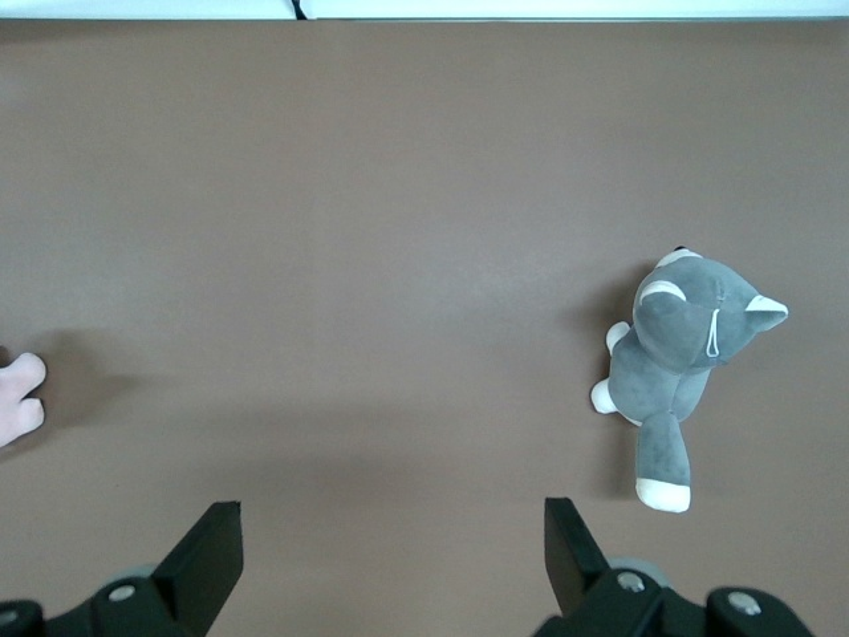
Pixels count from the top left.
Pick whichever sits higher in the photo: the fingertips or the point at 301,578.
The fingertips
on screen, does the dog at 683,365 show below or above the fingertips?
Above
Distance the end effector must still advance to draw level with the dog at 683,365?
34.4 cm
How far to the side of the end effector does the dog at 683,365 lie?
Right 27.0 cm
